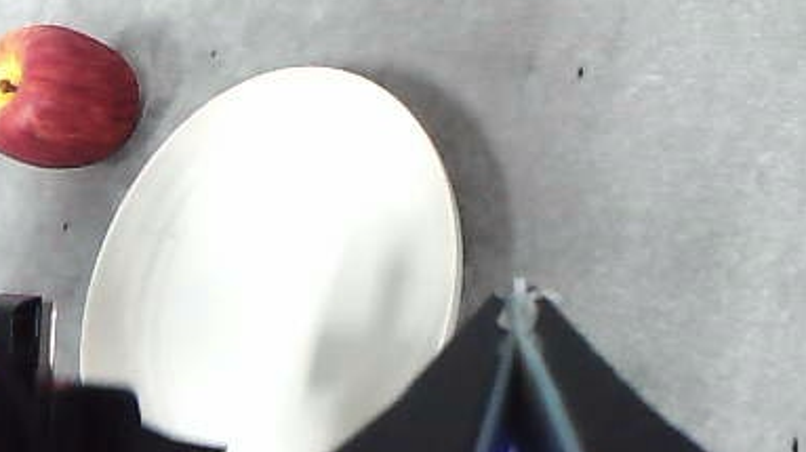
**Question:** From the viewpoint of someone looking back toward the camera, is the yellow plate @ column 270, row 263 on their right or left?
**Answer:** Right.

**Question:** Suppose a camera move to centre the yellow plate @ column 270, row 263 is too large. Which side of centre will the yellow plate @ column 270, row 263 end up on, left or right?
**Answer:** Right.

